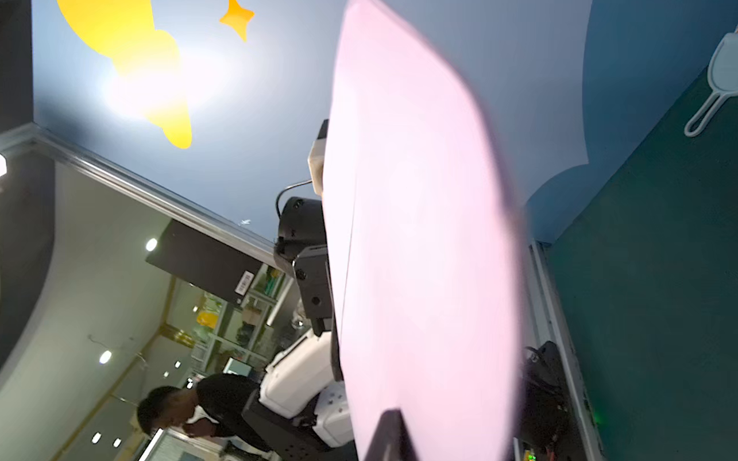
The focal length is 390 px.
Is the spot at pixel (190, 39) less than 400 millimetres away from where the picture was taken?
No
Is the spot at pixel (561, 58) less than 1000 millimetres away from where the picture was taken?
Yes
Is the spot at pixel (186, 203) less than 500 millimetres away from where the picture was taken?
No
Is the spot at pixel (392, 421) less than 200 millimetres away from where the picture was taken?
Yes
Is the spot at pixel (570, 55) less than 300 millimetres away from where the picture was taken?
No
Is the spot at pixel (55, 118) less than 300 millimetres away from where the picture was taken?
No
